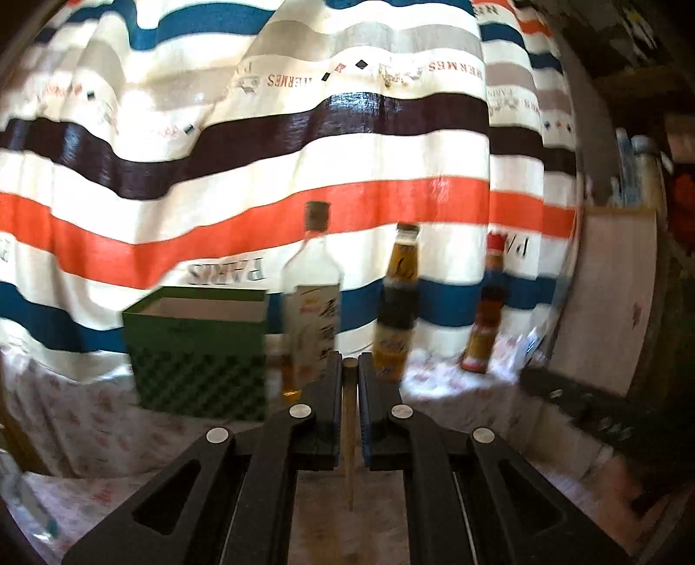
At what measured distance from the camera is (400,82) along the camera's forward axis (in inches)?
11.86

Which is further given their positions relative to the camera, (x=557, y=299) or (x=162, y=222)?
(x=557, y=299)

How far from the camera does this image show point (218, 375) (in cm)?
25.5

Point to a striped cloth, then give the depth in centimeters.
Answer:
(303, 151), 31.1 centimeters

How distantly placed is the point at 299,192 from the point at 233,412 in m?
0.28

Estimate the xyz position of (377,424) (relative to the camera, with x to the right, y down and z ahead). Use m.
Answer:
(0.010, 0.042, 0.076)

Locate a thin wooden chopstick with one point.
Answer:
[348, 426]

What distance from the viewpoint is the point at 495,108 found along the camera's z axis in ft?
1.13

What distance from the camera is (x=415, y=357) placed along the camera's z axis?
46.9cm

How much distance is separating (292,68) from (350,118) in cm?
11.4

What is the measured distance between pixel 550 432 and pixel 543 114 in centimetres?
65.1

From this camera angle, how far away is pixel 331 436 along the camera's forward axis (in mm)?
72

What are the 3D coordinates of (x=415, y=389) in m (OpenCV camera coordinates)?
(0.107, 0.153, 0.384)

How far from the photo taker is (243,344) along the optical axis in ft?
0.84

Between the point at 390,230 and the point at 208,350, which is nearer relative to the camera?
the point at 208,350

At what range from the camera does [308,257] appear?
1.009 feet

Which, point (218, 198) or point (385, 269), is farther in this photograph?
point (385, 269)

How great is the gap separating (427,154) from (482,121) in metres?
0.10

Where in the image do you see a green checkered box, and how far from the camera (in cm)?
(199,352), 24.5 cm

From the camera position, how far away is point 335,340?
1.091 ft
